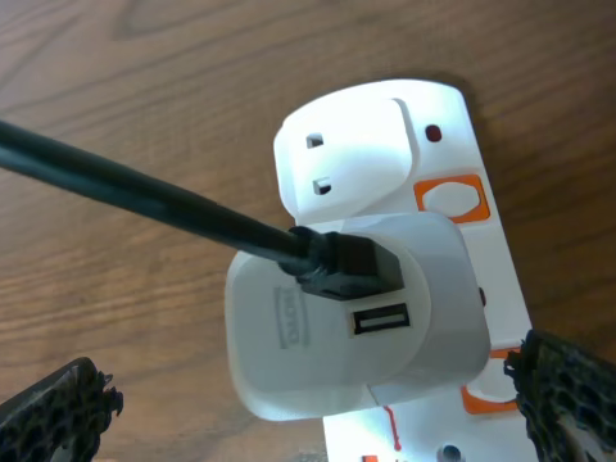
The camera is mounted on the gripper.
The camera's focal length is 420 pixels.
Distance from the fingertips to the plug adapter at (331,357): 0.01 metres.
